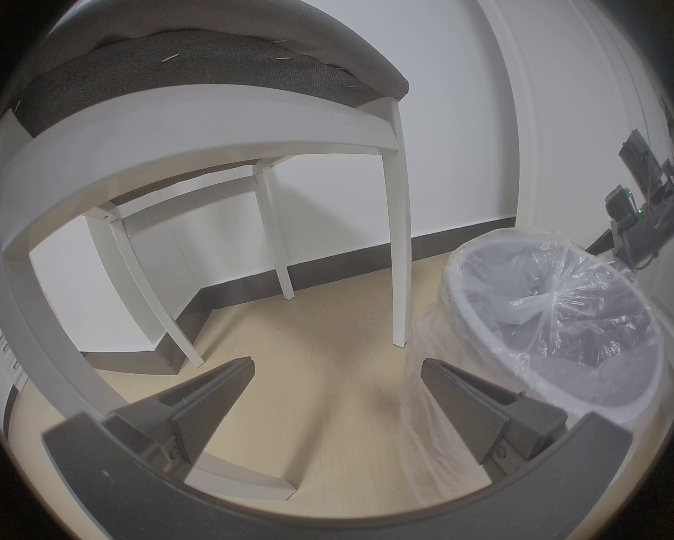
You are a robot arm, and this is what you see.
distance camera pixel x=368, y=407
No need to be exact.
Approximately 26 centimetres.
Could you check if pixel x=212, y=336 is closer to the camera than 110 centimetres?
Yes.
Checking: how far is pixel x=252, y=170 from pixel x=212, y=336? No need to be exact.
Approximately 48 centimetres.
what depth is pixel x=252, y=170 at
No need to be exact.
Approximately 41 centimetres.
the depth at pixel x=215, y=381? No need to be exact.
Approximately 6 centimetres.
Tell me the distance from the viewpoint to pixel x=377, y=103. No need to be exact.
Approximately 18 centimetres.
